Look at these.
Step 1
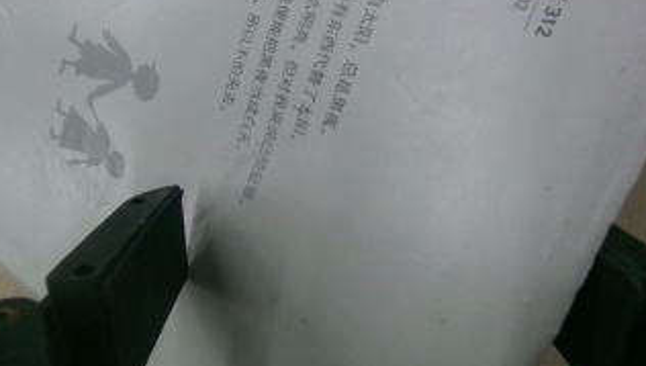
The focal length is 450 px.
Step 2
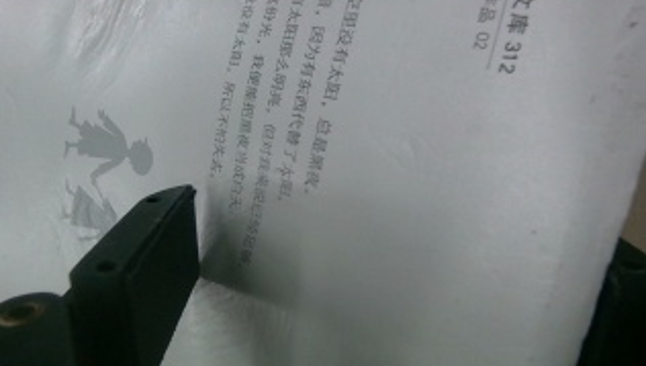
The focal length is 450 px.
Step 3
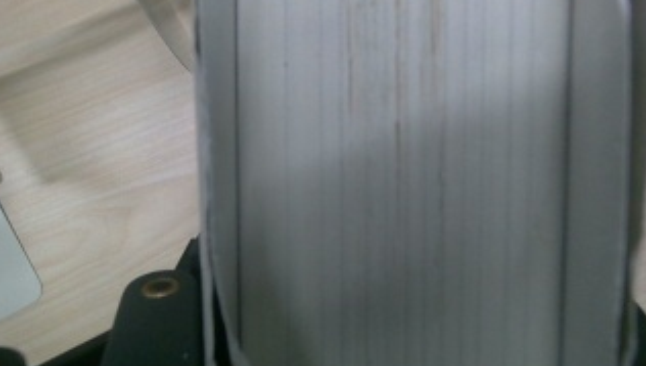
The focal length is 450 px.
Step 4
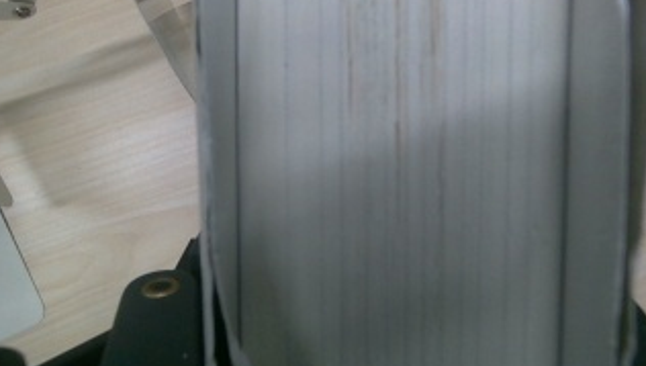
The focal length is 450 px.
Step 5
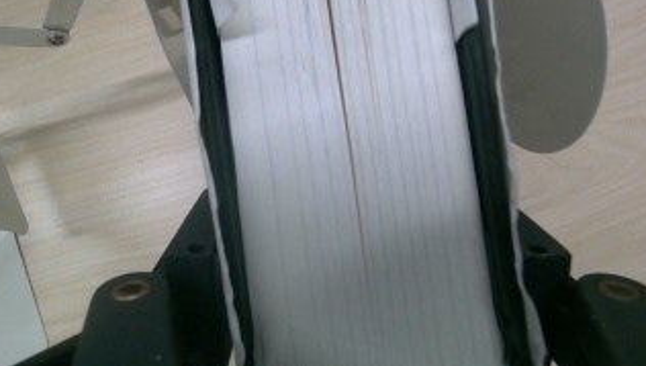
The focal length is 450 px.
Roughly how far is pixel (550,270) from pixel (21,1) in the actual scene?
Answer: 0.337 m
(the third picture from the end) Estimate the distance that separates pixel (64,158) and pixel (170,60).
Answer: 0.090 m
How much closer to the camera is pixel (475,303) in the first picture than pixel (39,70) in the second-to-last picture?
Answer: 0.205 m
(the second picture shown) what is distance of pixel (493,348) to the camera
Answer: 0.065 m
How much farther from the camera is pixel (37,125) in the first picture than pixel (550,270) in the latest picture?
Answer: 0.056 m
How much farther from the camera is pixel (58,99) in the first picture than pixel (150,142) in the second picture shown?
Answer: 0.025 m
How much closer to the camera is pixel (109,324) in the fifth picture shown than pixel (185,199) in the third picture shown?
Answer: 0.213 m
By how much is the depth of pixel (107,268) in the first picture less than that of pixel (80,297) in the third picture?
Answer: 0.204 m
